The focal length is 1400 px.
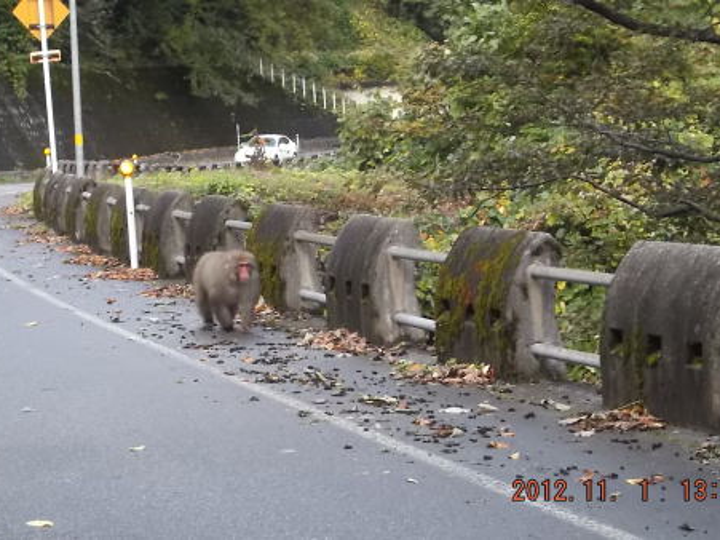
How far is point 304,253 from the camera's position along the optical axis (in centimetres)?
1402

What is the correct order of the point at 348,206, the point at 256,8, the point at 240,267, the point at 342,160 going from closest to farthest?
1. the point at 240,267
2. the point at 348,206
3. the point at 342,160
4. the point at 256,8

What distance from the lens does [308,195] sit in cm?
2458

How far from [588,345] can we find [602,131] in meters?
3.51

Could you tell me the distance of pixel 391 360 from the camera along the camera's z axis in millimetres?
11032

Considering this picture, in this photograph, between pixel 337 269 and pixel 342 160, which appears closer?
pixel 337 269

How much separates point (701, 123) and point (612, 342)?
3.77 m

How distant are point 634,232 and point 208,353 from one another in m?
5.54

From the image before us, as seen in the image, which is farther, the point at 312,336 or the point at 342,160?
the point at 342,160

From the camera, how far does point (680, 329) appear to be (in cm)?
788

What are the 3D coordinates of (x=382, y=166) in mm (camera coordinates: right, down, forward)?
(432, -1989, 27017)

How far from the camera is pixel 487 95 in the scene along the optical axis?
40.7ft

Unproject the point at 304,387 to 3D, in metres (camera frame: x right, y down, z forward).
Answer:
(-0.40, 0.83, 9.94)

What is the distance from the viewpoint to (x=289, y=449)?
7835 millimetres

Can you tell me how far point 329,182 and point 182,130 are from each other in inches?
1514

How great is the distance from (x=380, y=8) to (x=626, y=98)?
2665 centimetres

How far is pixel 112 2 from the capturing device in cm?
6169

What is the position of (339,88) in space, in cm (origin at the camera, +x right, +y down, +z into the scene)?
(-111, -968, 7468)

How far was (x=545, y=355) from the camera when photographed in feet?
31.5

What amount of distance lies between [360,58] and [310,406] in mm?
22565

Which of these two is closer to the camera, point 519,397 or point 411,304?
point 519,397

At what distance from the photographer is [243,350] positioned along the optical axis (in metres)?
11.8

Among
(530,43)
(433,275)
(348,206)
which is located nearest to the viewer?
(530,43)
